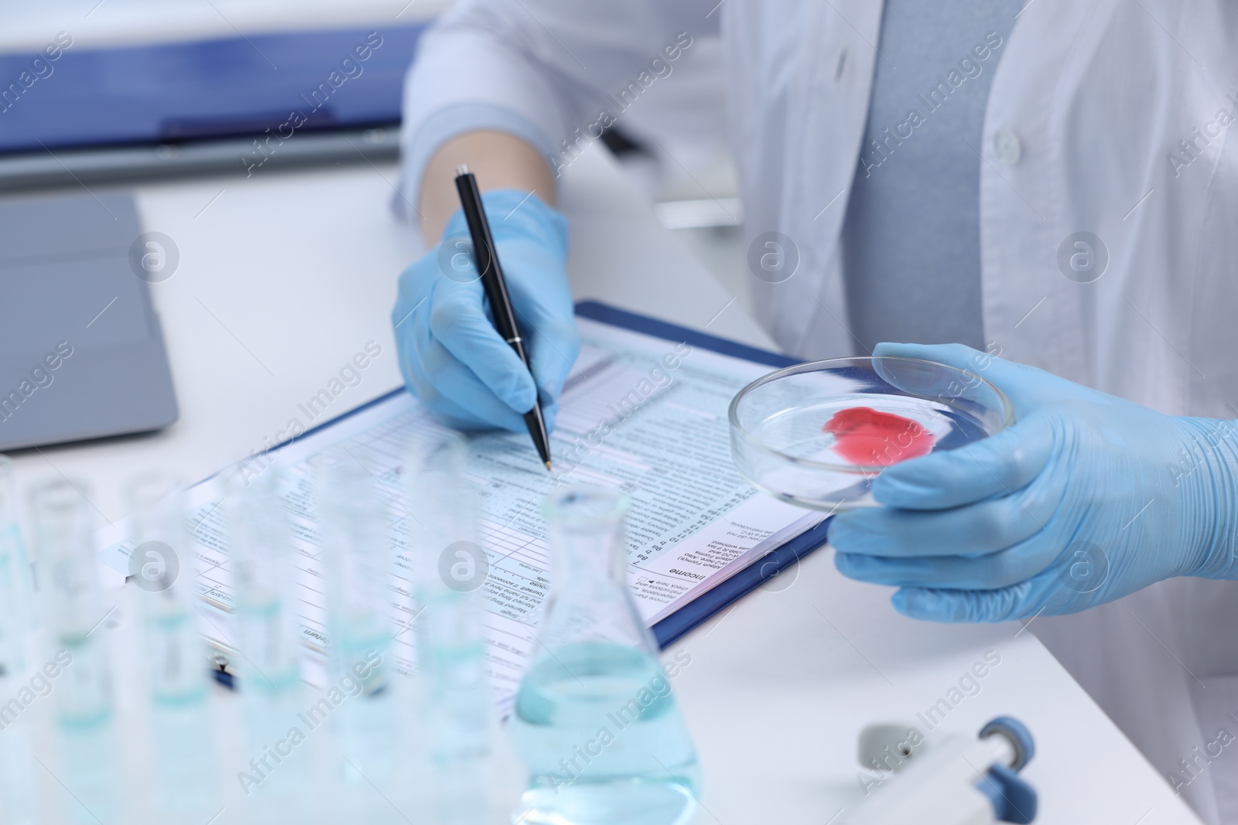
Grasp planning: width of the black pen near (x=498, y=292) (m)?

about 0.009 m

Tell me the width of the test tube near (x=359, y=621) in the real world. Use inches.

about 0.7 in

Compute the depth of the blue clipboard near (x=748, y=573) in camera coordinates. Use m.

about 0.590 m

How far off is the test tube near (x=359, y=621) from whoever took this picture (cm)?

about 46.7 cm

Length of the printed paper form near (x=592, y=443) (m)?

about 0.281 m

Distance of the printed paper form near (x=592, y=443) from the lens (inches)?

about 26.8 in

